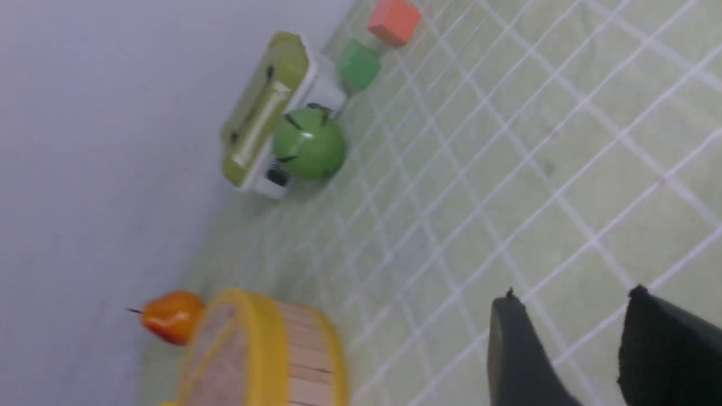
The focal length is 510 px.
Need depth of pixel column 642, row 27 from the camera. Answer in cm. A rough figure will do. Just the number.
29
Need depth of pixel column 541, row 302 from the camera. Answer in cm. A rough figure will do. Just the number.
28
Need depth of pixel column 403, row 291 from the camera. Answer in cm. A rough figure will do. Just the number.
39
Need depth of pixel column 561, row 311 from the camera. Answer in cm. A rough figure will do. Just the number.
27
